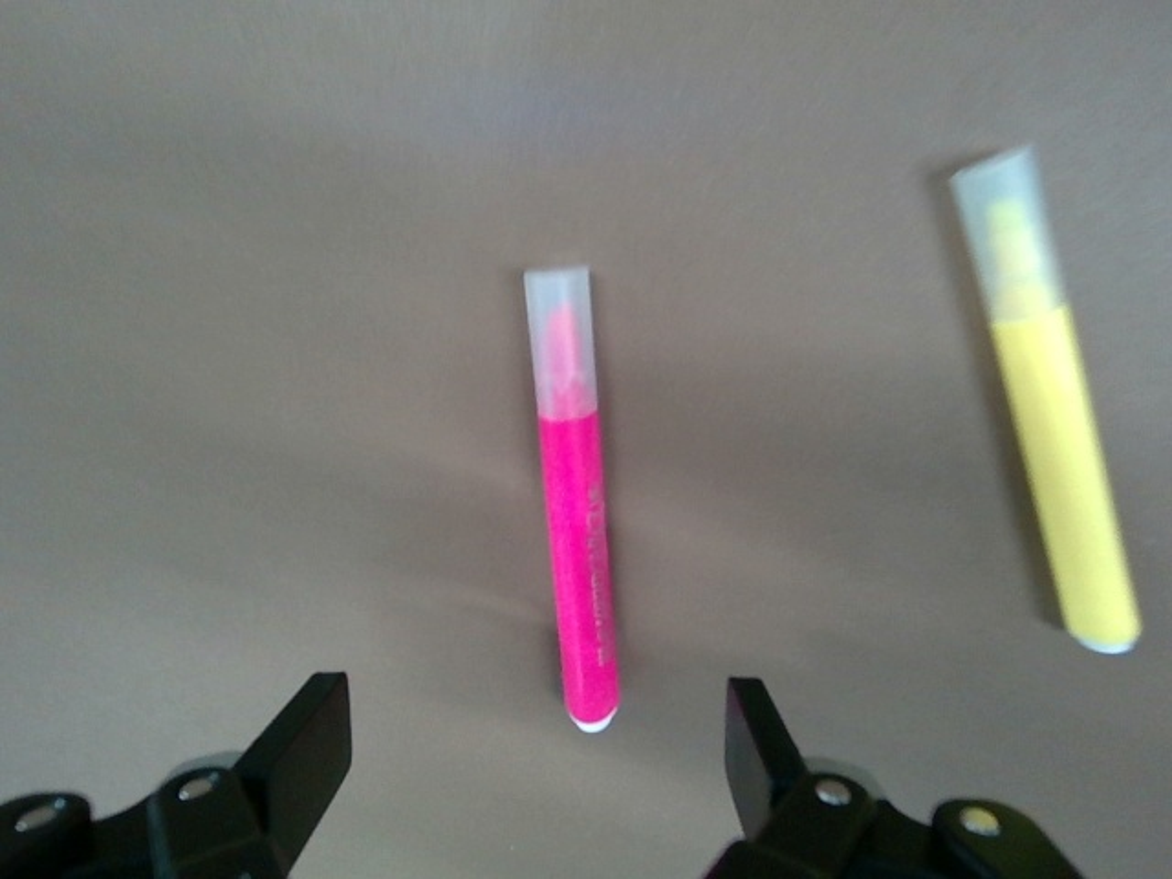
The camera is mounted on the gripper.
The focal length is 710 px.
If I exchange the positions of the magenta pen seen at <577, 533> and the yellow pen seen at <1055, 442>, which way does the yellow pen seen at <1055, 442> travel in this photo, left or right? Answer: left
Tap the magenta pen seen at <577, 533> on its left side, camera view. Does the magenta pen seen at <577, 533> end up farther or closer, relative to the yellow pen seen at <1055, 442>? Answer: closer
